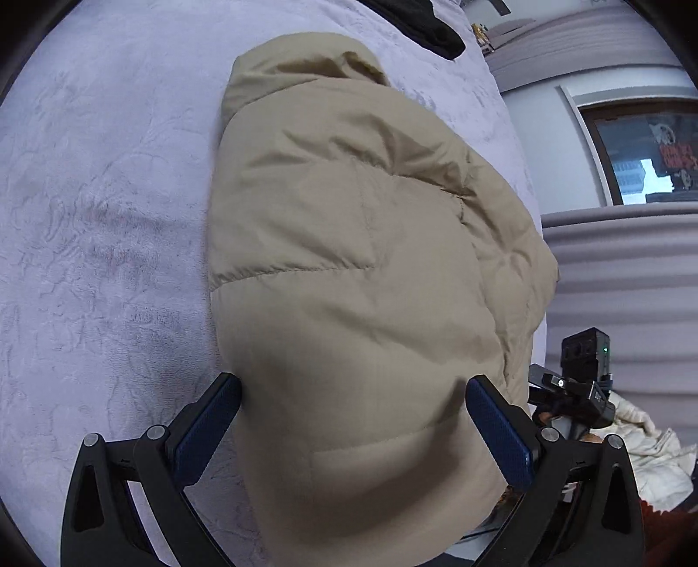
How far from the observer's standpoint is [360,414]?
0.103 m

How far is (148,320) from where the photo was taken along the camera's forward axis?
0.131 meters

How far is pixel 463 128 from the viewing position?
386 millimetres

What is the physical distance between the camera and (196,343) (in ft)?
0.490

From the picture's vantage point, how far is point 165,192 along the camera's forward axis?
0.454 ft

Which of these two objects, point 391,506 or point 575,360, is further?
point 575,360

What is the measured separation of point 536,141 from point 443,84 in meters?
1.068

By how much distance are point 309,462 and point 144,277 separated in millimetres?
140

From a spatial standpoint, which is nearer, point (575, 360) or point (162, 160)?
point (162, 160)

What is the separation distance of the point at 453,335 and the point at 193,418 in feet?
0.391

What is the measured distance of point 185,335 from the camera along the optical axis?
0.478 feet

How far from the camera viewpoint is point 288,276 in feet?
0.345

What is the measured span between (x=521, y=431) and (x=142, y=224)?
0.717ft

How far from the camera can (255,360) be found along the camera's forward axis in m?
0.107

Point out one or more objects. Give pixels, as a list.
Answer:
- lilac plush bedspread (100, 244)

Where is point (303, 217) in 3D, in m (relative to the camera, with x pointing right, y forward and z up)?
(-0.019, 0.108, 0.034)

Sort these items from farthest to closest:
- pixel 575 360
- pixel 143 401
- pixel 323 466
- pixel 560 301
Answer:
1. pixel 560 301
2. pixel 575 360
3. pixel 143 401
4. pixel 323 466

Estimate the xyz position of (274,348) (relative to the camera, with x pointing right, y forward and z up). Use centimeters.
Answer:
(-3.0, 10.4, -2.0)
